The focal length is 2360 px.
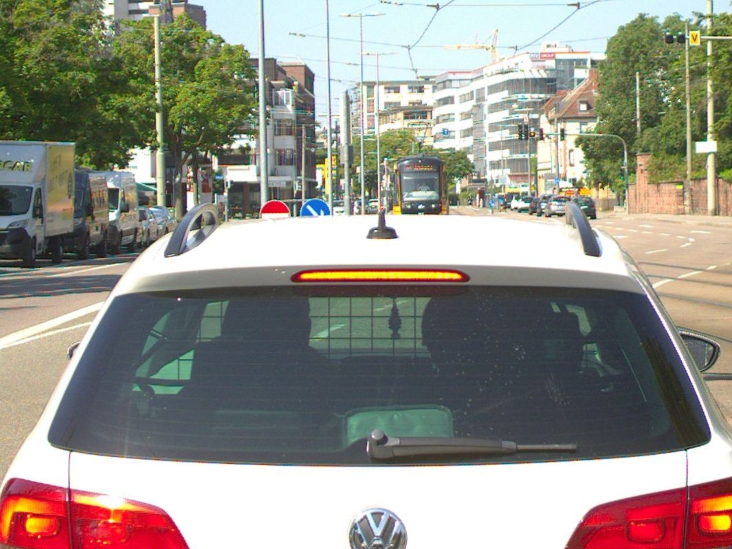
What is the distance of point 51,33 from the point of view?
218 ft

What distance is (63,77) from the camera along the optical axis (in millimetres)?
66322

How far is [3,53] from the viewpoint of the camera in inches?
2581

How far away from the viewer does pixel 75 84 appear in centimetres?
6700

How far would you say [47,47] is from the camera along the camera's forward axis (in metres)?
64.2

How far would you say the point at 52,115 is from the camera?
7438 centimetres

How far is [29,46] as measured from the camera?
66.2 metres

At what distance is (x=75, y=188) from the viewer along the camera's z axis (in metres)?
60.7
